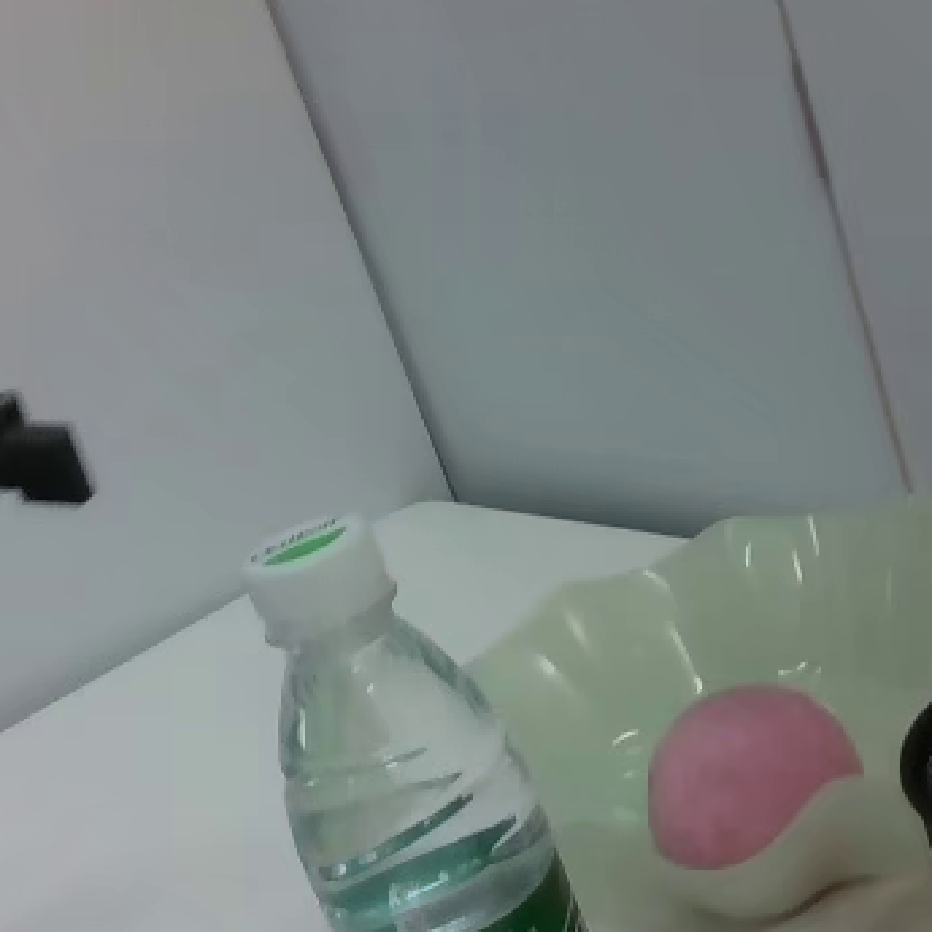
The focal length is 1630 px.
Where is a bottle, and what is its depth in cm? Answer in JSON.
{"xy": [422, 838], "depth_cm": 37.8}
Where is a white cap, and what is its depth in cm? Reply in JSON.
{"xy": [314, 574], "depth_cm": 36.1}
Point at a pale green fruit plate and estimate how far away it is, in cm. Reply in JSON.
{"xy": [868, 609], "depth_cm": 59.0}
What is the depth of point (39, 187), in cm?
85.0
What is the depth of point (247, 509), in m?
0.942
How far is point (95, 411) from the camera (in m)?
0.886
